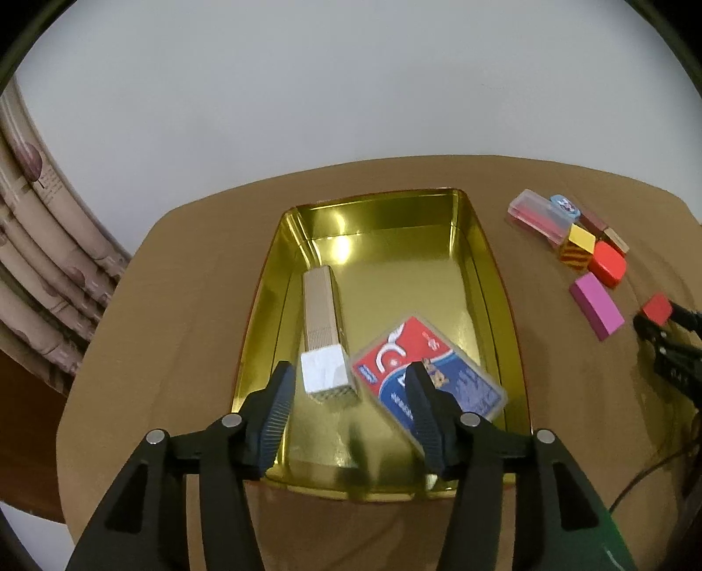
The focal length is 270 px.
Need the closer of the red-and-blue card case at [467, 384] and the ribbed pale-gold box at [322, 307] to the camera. the red-and-blue card case
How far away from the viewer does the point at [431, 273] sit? 9.0 inches
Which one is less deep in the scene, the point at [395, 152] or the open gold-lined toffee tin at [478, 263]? the open gold-lined toffee tin at [478, 263]
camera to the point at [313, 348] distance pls 7.8 inches
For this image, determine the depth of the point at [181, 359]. 9.3 inches
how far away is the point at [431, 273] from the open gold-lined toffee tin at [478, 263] 1.7 inches
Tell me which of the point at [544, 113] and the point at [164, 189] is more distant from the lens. the point at [164, 189]
